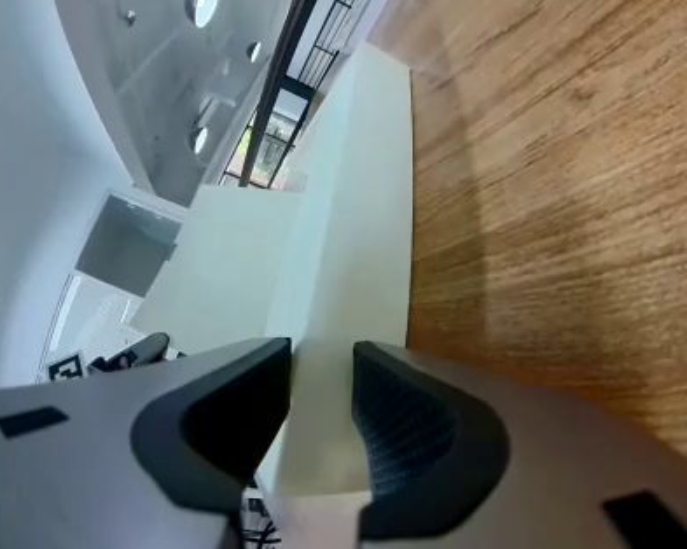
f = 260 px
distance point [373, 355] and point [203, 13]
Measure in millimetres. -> Straight line: 3443 millimetres.
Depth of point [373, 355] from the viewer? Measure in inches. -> Roughly 3.9 inches from the viewpoint.
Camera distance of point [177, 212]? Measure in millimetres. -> Depth: 2504 millimetres.
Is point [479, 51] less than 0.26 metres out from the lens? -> yes
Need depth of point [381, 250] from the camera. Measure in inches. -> It's 5.3 inches away.
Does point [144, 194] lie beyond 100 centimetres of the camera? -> yes
